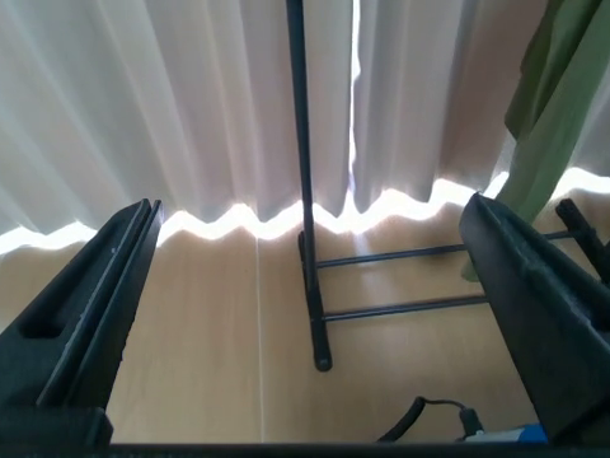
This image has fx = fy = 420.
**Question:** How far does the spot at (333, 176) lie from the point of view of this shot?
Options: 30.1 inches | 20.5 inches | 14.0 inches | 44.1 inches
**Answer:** 44.1 inches

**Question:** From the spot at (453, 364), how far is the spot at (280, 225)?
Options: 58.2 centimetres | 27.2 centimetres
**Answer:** 58.2 centimetres

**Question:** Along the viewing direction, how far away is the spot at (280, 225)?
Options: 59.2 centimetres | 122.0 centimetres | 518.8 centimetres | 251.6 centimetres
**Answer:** 122.0 centimetres

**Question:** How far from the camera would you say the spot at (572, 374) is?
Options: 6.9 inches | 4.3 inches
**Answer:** 4.3 inches

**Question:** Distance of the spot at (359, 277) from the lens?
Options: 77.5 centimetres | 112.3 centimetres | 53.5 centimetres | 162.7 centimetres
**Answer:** 112.3 centimetres

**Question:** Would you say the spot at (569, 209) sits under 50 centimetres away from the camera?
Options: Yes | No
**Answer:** No

